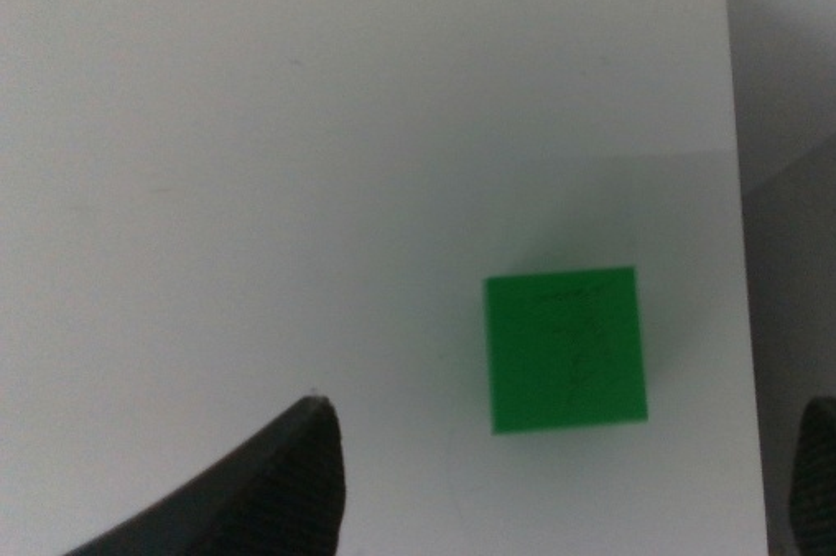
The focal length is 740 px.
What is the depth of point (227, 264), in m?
0.290
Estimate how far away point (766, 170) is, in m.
0.571
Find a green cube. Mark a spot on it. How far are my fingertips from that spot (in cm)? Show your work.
Where the fingertips would meet: at (568, 456), depth: about 11.9 cm
Green cube: at (563, 351), depth: about 23.5 cm
Ahead = object depth - fingertip depth = 23.5 - 11.9 = 11.6 cm
Right of the fingertips: about 0.5 cm
Down from the fingertips: about -0.2 cm
Straight-line distance = sqrt(ahead^2 + right^2 + down^2) = sqrt(11.6^2 + 0.5^2 + (-0.2)^2) = 11.6 cm
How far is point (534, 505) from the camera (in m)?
0.282
